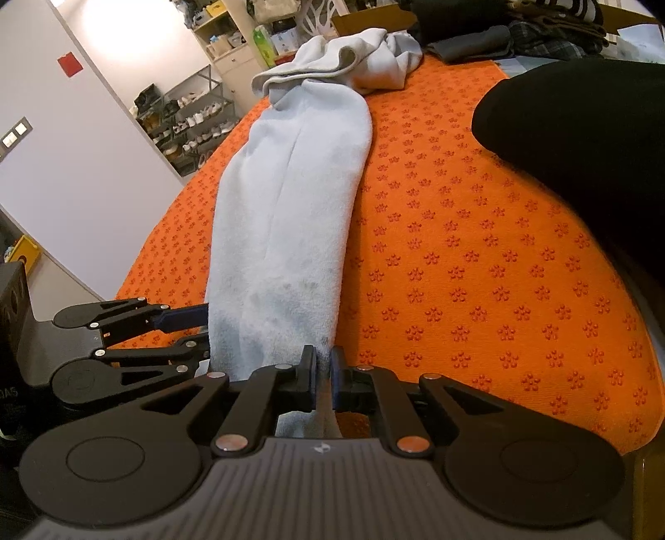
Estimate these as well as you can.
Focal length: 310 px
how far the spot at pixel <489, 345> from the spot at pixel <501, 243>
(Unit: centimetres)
They're about 8.3 centimetres apart.
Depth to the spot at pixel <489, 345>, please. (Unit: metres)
That's 0.171 metres.
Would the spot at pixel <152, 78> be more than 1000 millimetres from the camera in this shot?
yes
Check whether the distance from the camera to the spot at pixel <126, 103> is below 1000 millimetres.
no
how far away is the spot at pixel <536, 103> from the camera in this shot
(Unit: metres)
0.180 metres from the camera.
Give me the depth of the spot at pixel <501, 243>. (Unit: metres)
0.207 metres, roughly.
